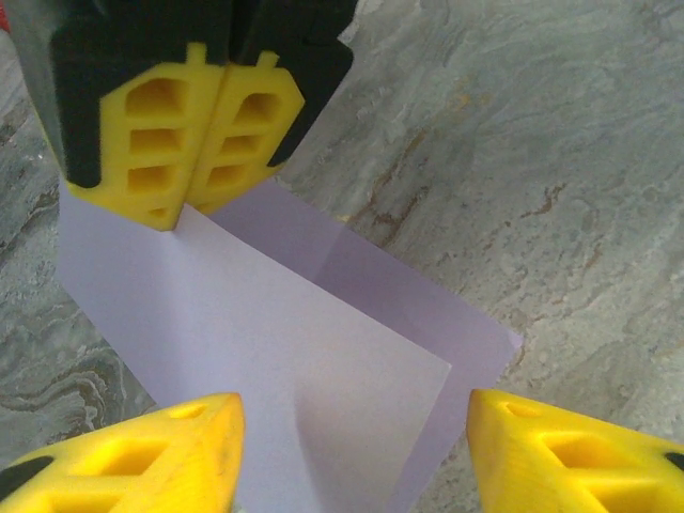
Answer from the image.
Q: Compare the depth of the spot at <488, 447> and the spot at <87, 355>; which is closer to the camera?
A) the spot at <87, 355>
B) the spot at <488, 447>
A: B
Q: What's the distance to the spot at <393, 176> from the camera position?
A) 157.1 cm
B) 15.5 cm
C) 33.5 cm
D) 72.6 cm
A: B
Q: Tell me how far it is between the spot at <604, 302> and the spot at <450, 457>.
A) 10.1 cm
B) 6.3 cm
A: B
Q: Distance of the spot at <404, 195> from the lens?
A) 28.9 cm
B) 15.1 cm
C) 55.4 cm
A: B
